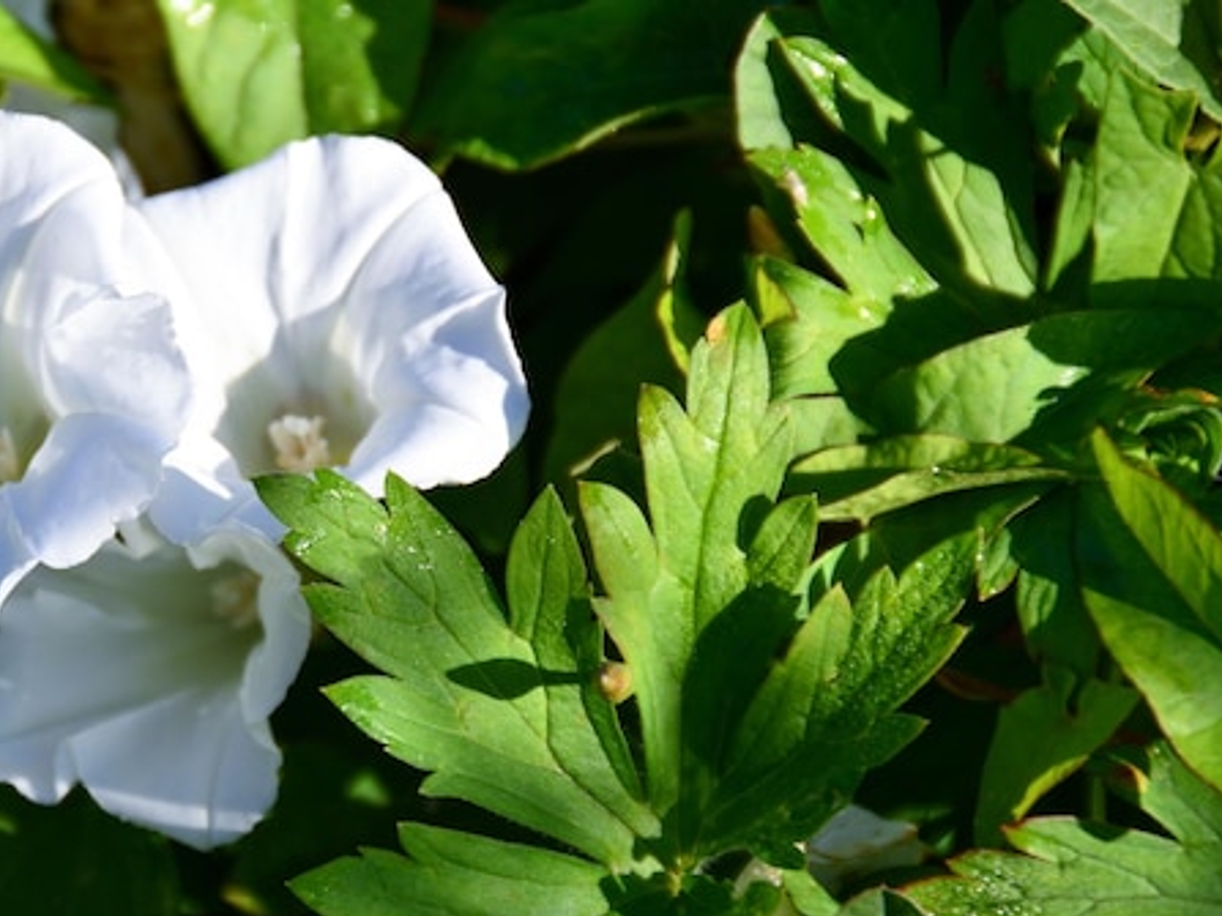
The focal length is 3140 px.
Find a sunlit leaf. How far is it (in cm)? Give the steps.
Position in the image: (471, 660)
Edges: (307, 479), (632, 843)
Apparent span = sqrt((632 - 307)**2 + (843 - 479)**2) = 488 px
True span ~ 4.9 cm
Distance = focal length * true span / apparent span = 3140 * 4.9 / 488 = 31.5 cm
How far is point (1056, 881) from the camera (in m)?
0.318
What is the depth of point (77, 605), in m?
0.369
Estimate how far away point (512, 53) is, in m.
0.379
